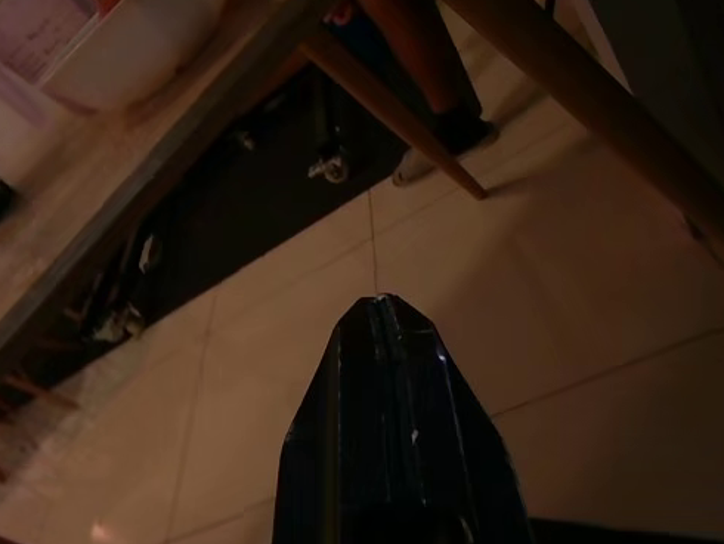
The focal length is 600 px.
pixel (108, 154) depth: 19.3 inches.
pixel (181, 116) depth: 16.2 inches.
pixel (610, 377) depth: 35.6 inches.
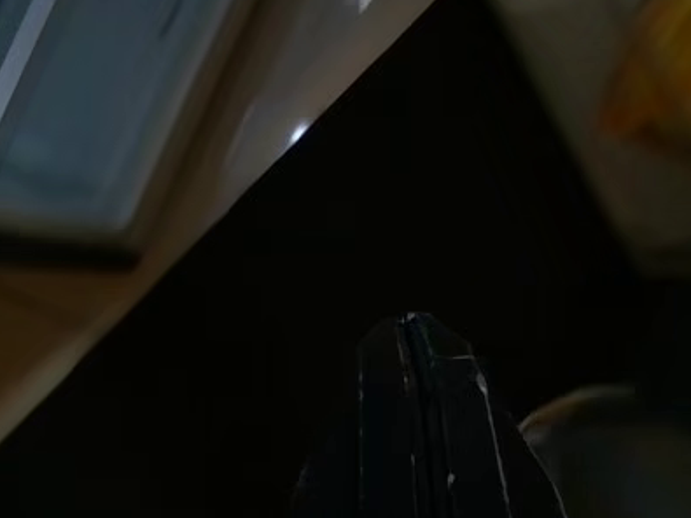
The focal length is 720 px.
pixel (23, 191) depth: 16.9 inches.
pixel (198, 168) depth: 25.8 inches.
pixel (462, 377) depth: 3.2 inches.
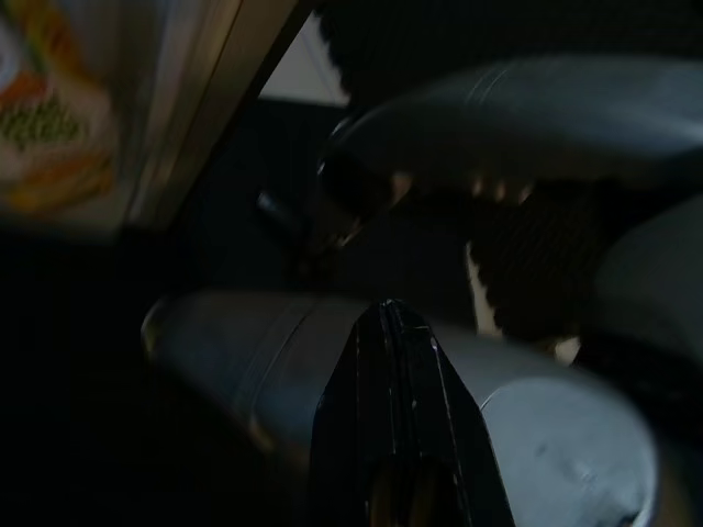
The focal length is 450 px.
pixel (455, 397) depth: 3.1 inches.
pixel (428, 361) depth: 3.3 inches.
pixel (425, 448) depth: 2.7 inches.
